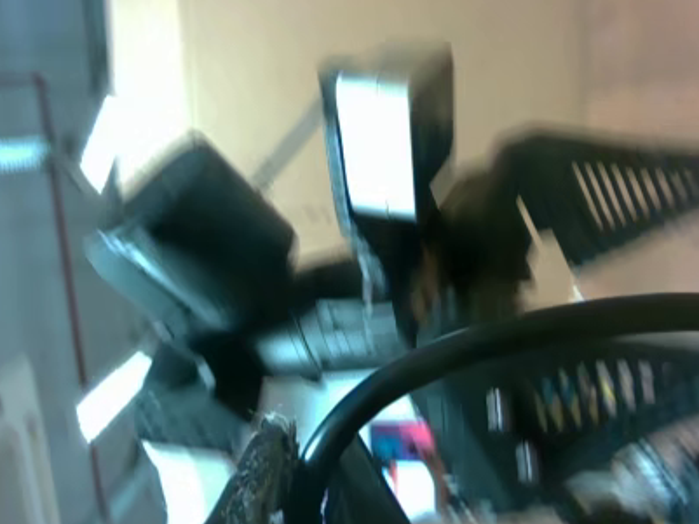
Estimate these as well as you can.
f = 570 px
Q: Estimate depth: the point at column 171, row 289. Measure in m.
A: roughly 0.223 meters
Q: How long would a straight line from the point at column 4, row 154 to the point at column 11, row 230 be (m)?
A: roughly 0.453 meters
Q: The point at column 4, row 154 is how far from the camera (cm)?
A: roughly 318.7 centimeters
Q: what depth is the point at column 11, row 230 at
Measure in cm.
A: roughly 327.2 centimeters
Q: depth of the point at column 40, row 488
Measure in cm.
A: roughly 321.6 centimeters
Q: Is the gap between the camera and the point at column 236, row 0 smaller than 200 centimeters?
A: yes
